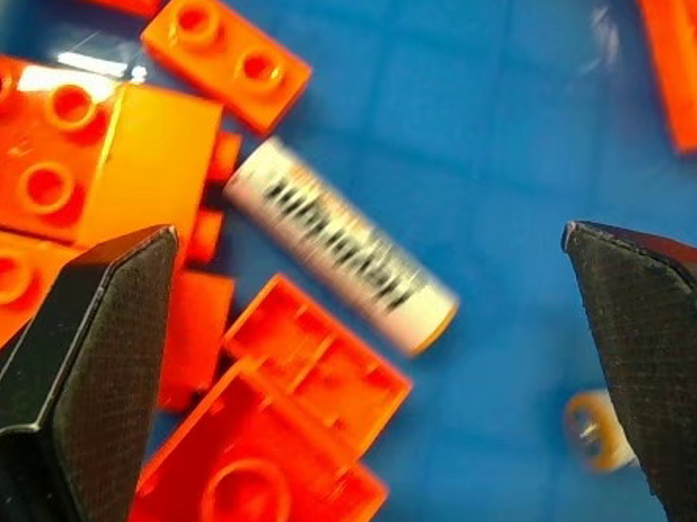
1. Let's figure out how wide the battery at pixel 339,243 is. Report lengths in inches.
around 0.6 inches
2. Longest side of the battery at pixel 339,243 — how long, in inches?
around 1.9 inches
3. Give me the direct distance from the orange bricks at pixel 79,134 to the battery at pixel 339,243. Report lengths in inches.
around 2.0 inches
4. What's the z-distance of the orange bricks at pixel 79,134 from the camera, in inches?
around 4.4 inches
